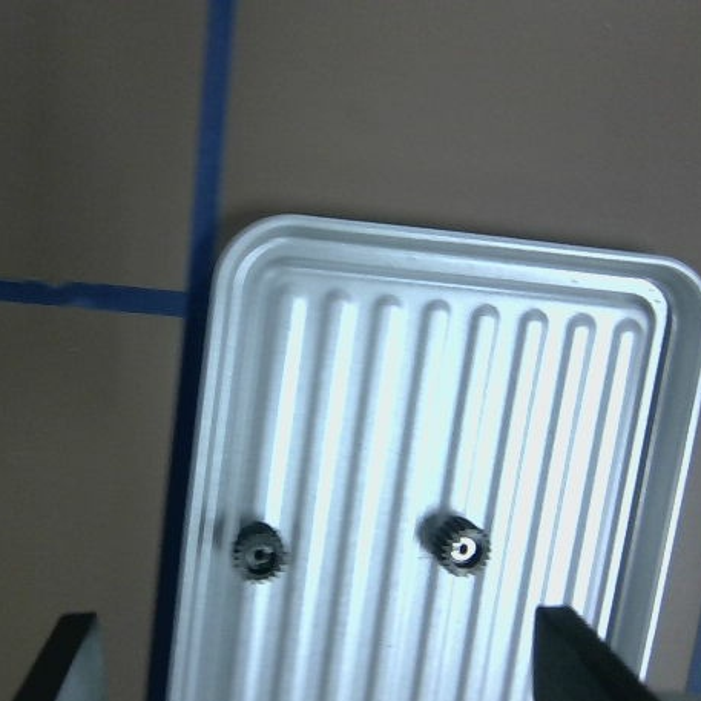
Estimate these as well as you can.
the gear @ (258, 551) side relative to gripper (left/right): Left
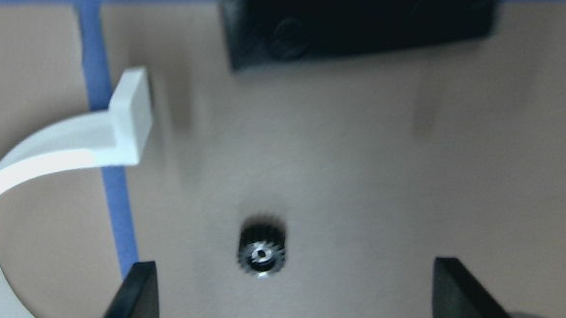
the gear @ (262, 239) side relative to gripper (left/right): Left
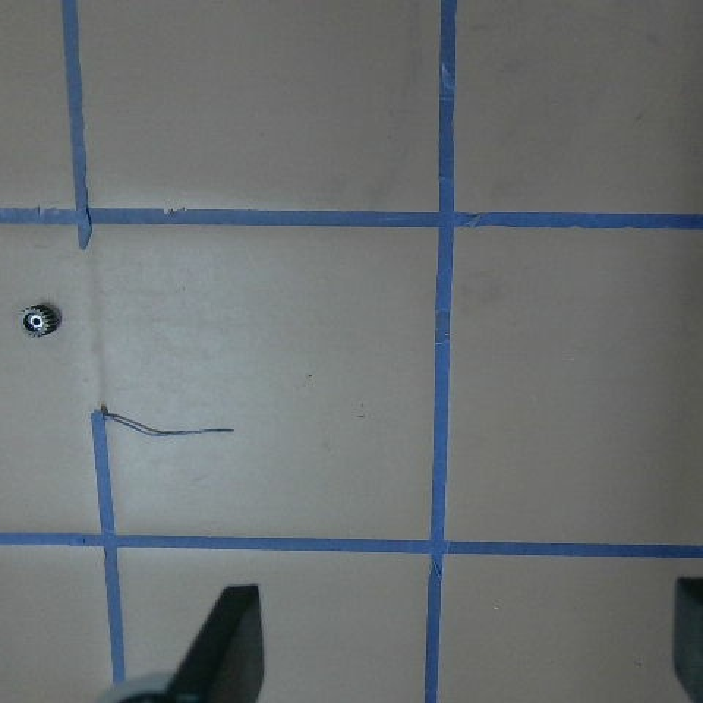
the small dark bearing gear @ (40, 318) side relative to gripper (left/right): Left
